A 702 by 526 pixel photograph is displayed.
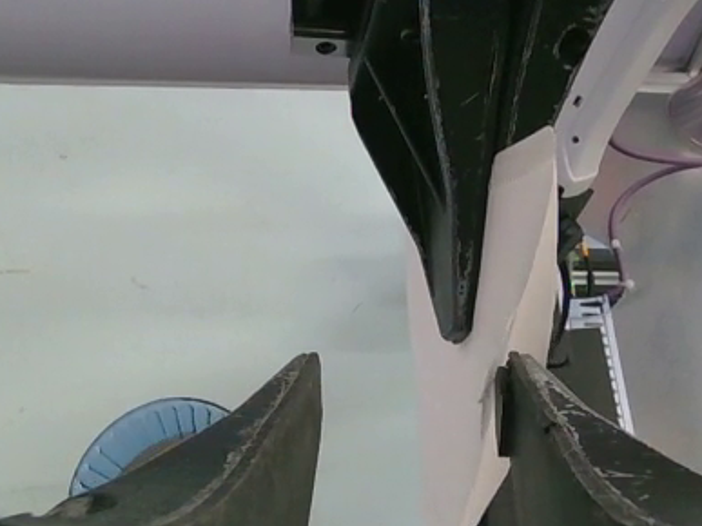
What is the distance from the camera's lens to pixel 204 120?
0.778 metres

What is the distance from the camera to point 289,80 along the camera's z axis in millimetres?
870

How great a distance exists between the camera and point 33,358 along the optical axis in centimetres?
62.0

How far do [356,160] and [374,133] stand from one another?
1.768ft

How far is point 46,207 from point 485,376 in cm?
63.3

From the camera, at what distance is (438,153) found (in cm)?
18.5

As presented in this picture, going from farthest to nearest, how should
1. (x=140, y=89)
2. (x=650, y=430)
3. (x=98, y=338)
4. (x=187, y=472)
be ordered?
(x=140, y=89) > (x=98, y=338) > (x=650, y=430) > (x=187, y=472)

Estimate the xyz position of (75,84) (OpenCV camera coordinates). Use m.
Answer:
(-0.301, -0.196, 0.817)

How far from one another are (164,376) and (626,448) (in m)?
0.555

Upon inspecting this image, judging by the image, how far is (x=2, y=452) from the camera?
57.3 centimetres

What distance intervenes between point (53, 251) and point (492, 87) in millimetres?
604

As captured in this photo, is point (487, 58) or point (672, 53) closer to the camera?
point (487, 58)

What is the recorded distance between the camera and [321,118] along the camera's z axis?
0.780 meters

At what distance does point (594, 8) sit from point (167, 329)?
535 mm

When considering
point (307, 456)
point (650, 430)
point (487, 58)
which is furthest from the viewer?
point (650, 430)

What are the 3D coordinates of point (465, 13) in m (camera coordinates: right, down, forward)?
(0.025, -0.054, 0.153)

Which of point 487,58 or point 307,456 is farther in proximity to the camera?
point 487,58

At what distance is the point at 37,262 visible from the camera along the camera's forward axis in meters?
0.676

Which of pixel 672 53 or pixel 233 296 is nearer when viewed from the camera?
pixel 233 296

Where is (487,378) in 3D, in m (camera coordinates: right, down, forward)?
(0.034, 0.029, 0.175)

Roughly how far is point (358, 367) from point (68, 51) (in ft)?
1.739

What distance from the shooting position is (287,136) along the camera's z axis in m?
0.763

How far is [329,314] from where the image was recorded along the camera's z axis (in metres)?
0.637
